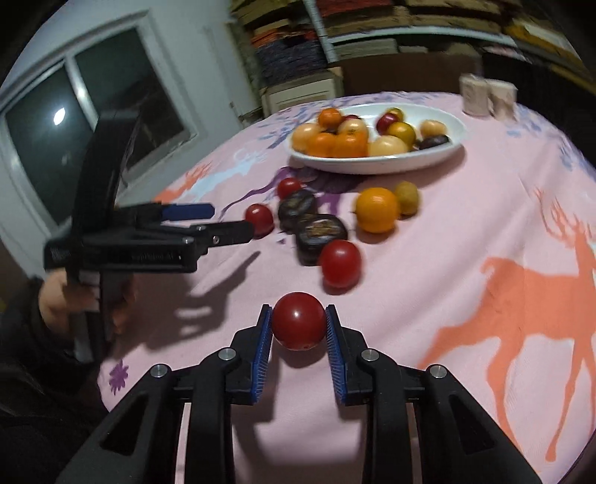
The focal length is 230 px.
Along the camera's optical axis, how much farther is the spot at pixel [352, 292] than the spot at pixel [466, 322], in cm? 4.6 centimeters
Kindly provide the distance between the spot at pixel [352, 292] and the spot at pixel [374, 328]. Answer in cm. 3.1 centimeters
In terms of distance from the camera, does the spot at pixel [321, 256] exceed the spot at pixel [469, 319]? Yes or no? Yes
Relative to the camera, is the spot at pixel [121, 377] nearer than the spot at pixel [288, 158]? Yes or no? Yes
